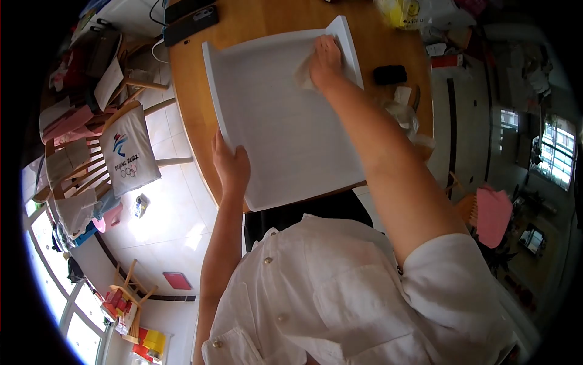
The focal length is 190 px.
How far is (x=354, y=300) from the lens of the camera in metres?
0.147

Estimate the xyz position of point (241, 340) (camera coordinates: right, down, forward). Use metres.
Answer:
(-0.071, 0.166, 0.142)

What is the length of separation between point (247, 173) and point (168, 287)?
2.601 m

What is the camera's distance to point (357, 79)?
0.319 meters

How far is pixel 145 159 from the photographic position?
0.642 metres

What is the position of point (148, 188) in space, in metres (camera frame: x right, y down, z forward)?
(-1.416, 0.012, 1.224)

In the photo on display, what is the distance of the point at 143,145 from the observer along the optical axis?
61.7cm

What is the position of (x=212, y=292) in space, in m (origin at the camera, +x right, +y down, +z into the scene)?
(-0.158, 0.177, 0.248)

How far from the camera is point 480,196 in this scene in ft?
4.242

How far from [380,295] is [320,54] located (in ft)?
1.393

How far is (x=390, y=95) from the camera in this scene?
0.465 meters

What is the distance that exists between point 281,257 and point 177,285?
248.6 cm

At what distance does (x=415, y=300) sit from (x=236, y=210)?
29.7cm

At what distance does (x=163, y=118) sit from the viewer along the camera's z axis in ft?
3.302

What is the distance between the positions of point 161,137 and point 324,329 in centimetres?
150.6

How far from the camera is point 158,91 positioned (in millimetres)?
914

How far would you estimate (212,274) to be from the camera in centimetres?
26.0
